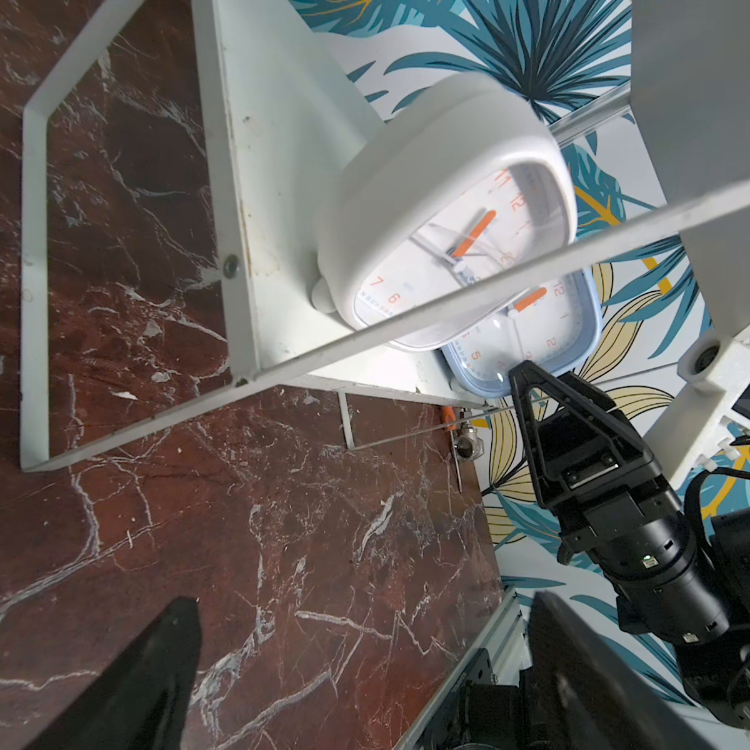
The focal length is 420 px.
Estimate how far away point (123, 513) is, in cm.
24.1
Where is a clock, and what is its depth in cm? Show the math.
Position in the image: (450, 201)
Endpoints: (317, 239), (555, 141)
Size in the image = √((555 - 317)² + (239 - 141)²) = 257 px
True size ≈ 8.2 cm
Depth = focal length · true size / size in the image = 420 · 8.2 / 257 = 13.4 cm
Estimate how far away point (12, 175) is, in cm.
23.9
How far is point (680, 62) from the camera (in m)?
0.224
